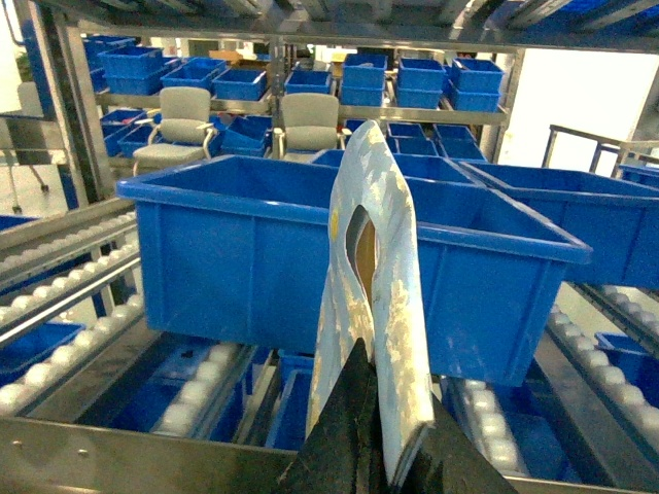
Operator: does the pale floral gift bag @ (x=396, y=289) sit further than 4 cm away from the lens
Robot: yes
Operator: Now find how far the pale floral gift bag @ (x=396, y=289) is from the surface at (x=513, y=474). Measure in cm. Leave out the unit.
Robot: 34.3
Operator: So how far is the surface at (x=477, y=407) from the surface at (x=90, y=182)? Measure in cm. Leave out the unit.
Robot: 106.0
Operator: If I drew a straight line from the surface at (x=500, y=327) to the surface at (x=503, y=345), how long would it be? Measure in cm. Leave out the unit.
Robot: 2.3
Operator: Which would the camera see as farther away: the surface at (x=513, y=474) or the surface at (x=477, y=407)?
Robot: surface at (x=477, y=407)
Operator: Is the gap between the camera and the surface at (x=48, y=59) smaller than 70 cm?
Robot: no
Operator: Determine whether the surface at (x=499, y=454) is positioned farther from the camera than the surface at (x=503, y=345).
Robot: no
